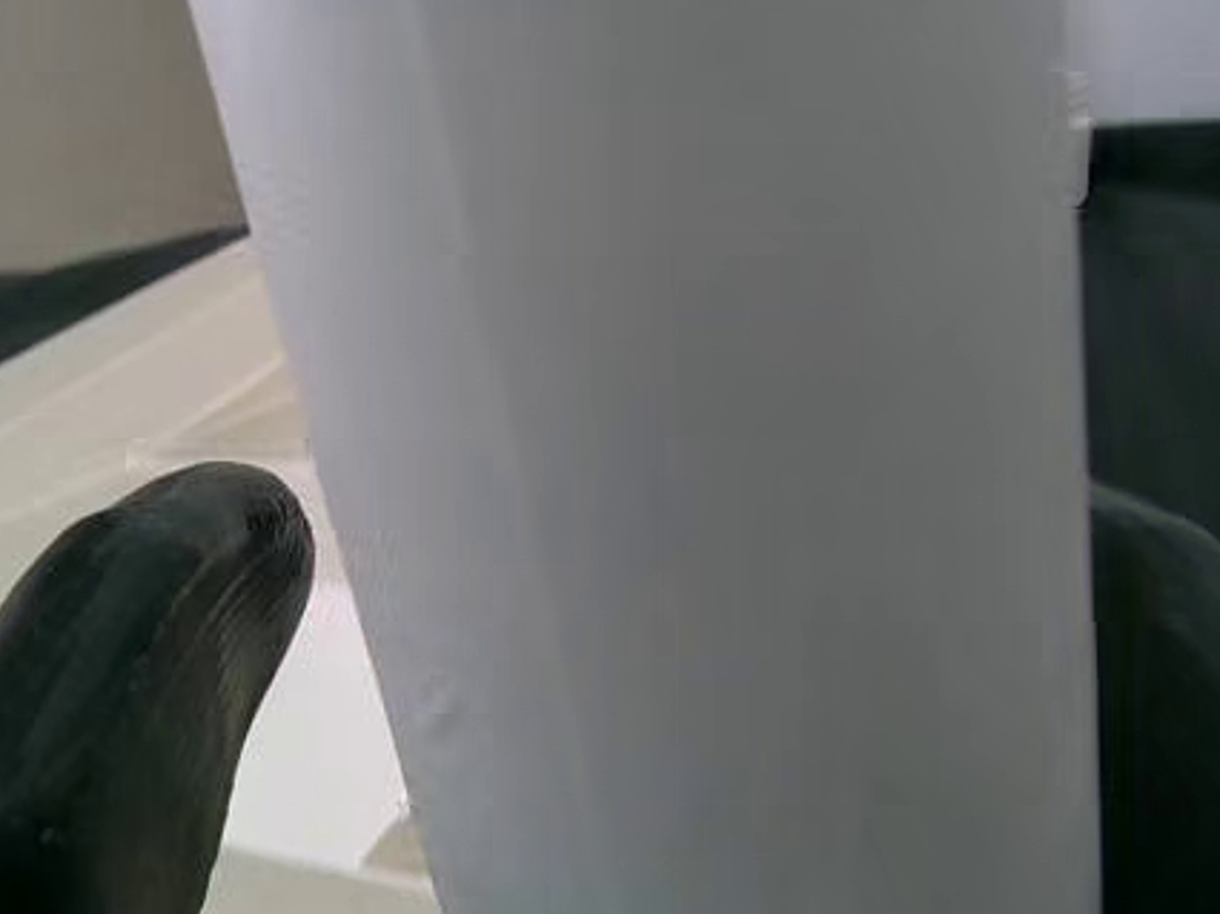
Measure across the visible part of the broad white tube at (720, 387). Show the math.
Real span ≈ 4.1 cm
Edge pixels: (310, 403), (1077, 374)
Apparent span = √((1077 - 310)² + (403 - 374)²) = 768 px
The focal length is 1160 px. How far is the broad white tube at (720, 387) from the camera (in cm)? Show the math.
Distance = focal length · real span / apparent span = 1160 · 4.1 / 768 = 6.2 cm
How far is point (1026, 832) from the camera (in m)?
0.061
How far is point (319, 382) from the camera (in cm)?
6.3
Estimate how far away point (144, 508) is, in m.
0.080
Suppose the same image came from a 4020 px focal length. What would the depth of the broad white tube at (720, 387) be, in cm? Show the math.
Distance = focal length · real span / apparent span = 4020 · 4.1 / 768 = 21.5 cm
